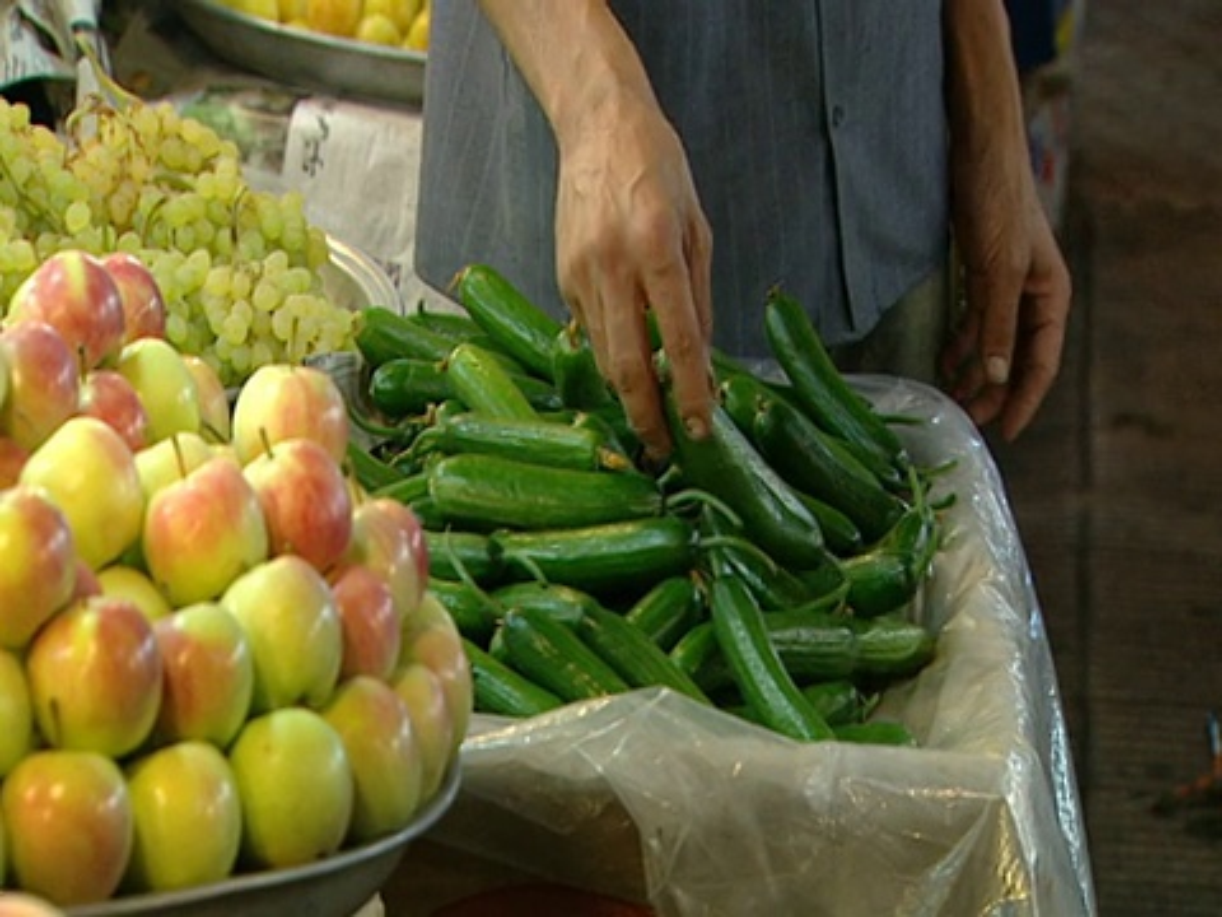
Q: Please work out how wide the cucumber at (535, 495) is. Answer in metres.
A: 0.04 m.
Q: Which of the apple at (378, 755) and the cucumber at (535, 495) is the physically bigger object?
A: The cucumber.
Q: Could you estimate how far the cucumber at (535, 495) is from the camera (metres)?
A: 1.83 m.
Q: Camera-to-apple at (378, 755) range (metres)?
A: 1.32 m.
